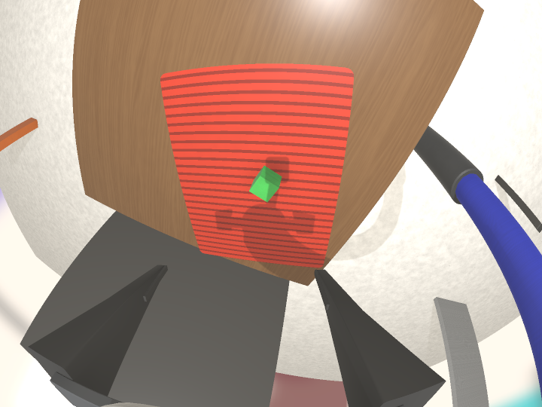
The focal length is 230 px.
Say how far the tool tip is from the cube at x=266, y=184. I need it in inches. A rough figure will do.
11 in
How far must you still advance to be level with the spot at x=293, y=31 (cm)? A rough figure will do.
22 cm
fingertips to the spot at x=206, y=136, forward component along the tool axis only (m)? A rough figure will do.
0.31 m
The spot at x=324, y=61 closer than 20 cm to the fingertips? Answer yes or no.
no
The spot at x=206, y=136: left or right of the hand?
left
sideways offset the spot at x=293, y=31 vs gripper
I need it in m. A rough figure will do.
0.06 m right
